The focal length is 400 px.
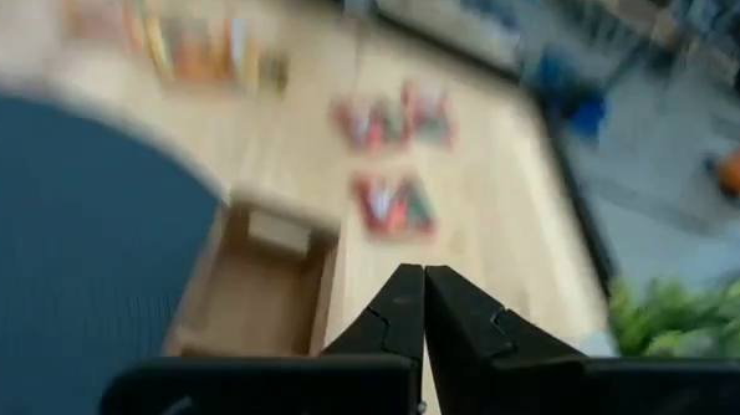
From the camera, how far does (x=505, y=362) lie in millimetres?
55

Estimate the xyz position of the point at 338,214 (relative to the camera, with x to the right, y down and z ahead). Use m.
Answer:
(-0.026, 0.006, 0.341)

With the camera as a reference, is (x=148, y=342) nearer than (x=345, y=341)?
No

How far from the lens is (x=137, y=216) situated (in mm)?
270

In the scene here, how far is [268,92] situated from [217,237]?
0.178 meters

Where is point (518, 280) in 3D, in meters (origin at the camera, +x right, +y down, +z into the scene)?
(0.144, 0.071, 0.381)

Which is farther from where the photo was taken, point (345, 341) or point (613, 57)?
point (613, 57)

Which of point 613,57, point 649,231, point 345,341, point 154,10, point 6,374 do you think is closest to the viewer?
point 345,341

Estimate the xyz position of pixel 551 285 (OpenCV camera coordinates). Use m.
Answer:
(0.184, 0.079, 0.396)

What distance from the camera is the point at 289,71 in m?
0.416

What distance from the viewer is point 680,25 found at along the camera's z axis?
7.033 ft

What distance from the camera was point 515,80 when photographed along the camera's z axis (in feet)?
1.974

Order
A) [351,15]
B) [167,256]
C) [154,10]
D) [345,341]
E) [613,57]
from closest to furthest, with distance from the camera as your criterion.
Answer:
[345,341]
[167,256]
[154,10]
[351,15]
[613,57]

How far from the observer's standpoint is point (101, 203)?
0.871ft

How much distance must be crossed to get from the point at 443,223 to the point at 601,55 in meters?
3.591

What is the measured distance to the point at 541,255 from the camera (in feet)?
1.362

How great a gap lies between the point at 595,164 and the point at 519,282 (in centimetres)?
226.0

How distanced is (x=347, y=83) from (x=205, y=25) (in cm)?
15.4

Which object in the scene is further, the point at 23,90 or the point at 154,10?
the point at 154,10

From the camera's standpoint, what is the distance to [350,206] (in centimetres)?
34.9

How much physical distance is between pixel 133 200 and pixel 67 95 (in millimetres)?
104

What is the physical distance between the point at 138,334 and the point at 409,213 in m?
0.230

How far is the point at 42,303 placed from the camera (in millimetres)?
231
